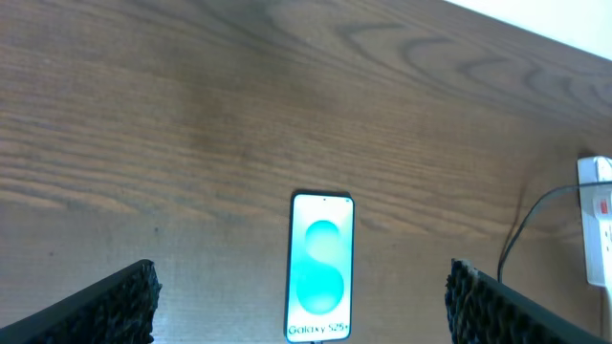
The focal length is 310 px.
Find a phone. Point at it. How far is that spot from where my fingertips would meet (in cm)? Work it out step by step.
Where the fingertips would meet: pixel (305, 282), depth ≈ 9.5 cm
Phone: pixel (321, 223), depth ≈ 34.8 cm
Ahead = object depth - fingertip depth = 34.8 - 9.5 = 25.3 cm
Right of the fingertips ≈ 1.5 cm
Down from the fingertips ≈ 2.3 cm
Straight-line distance = √(ahead² + right² + down²) = √(25.3² + 1.5² + 2.3²) = 25.4 cm
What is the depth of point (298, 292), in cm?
32.9
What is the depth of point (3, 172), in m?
0.266
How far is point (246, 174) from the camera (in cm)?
33.5
